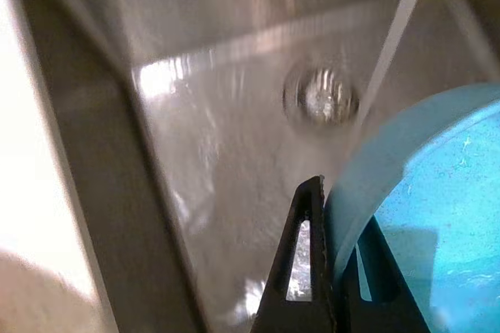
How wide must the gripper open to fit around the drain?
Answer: To grasp the drain, the gripper must open about 9.2 centimetres.
